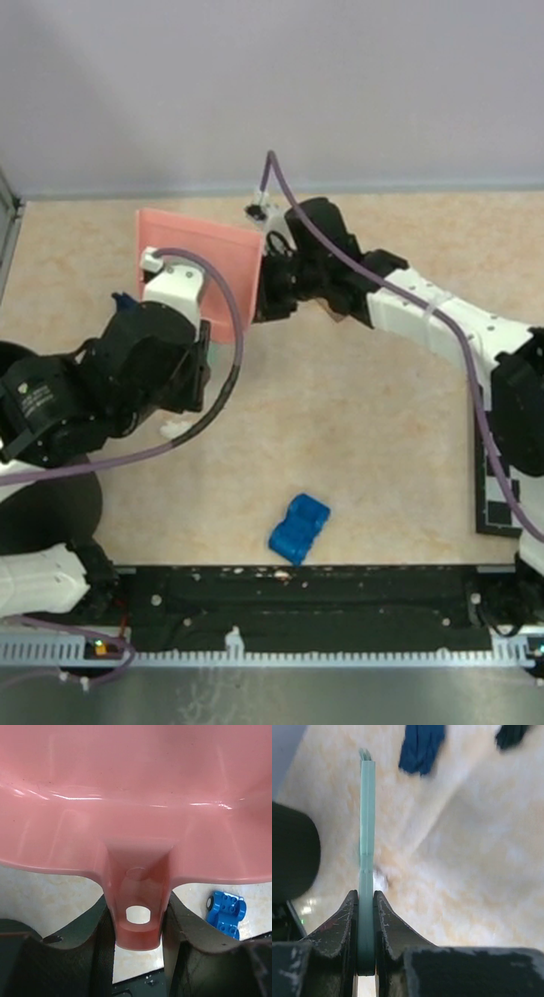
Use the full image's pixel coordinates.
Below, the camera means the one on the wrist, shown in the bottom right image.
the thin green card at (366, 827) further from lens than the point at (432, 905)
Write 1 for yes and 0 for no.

0

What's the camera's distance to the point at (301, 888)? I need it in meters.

It's 0.430 m away.

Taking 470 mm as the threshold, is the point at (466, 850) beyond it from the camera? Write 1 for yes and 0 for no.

0

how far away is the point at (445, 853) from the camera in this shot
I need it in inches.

Roughly 12.0 in.

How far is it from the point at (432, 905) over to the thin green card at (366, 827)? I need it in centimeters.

I'd say 18.2 cm.

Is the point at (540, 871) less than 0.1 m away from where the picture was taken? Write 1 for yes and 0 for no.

0

